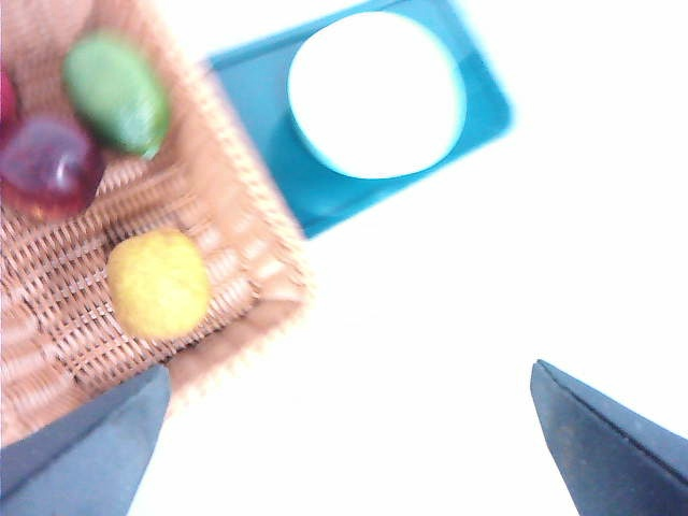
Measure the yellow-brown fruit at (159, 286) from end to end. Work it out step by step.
Real size ≈ 6.8 cm
Endpoints: (146, 232), (172, 338)
Size in the image = √((172 − 146)² + (338 − 232)²) = 109 px
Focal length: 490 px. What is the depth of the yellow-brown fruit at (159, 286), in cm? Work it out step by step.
Distance from the camera = focal length × real size / size in the image = 490 × 6.8 / 109 = 30.6 cm
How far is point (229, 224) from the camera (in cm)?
35.2
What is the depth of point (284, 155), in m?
0.401
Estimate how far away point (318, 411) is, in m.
0.367
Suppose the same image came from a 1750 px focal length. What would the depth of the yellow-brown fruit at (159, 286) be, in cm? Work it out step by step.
Distance from the camera = focal length × real size / size in the image = 1750 × 6.8 / 109 = 109.2 cm
